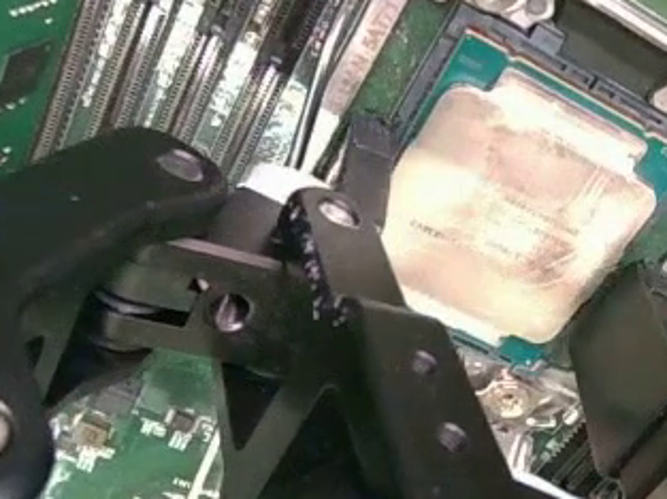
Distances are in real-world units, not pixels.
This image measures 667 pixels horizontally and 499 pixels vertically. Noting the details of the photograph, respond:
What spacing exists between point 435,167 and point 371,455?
74 mm

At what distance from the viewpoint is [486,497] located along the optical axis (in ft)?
0.24

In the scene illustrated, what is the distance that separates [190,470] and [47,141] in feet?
0.27

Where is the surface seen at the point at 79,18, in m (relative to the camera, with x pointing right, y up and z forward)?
(-0.039, 0.036, 0.139)

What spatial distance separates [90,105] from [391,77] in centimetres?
5.0

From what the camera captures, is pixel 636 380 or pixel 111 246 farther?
pixel 636 380

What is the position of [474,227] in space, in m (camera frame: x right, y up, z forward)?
(0.025, 0.004, 0.147)

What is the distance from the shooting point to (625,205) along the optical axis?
0.463 ft

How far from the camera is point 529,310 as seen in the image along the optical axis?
0.15m

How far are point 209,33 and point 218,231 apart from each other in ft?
0.15

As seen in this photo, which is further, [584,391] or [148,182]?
[584,391]

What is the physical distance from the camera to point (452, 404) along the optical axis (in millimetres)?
82

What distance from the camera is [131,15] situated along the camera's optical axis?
5.51 inches

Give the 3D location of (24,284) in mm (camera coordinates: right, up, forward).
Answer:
(-27, -3, 78)

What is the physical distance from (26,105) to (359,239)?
62 millimetres

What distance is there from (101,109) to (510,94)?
68mm

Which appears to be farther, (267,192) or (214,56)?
(214,56)

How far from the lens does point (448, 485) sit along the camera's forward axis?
0.235 ft

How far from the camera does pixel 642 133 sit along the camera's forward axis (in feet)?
0.45

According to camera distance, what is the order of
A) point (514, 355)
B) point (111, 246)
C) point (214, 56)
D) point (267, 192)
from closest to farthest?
1. point (111, 246)
2. point (267, 192)
3. point (214, 56)
4. point (514, 355)

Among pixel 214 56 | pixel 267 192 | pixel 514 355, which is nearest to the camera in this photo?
pixel 267 192

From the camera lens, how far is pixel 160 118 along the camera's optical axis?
149 mm

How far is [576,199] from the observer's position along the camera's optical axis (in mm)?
141
